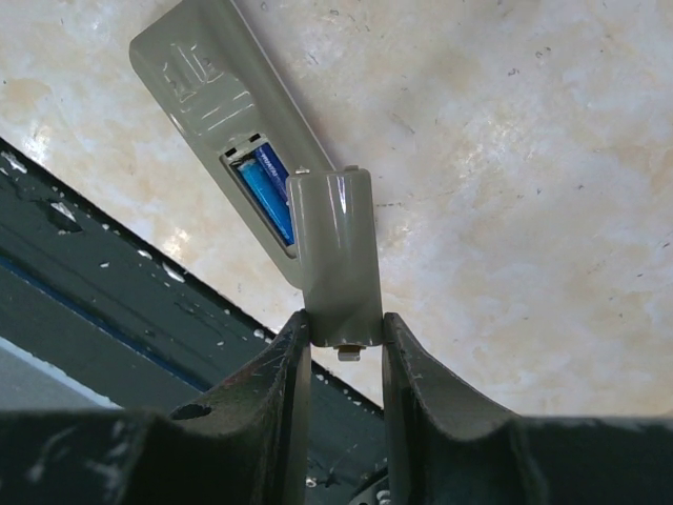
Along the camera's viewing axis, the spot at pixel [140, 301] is 26.8 centimetres out.
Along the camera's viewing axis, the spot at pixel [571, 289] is 22.6 centimetres out.
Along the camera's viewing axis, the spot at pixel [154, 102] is 21.2 centimetres out.
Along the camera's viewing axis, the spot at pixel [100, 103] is 21.6 centimetres out.
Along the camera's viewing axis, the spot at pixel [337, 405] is 28.6 centimetres out.
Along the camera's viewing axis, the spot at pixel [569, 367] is 24.9 centimetres out.
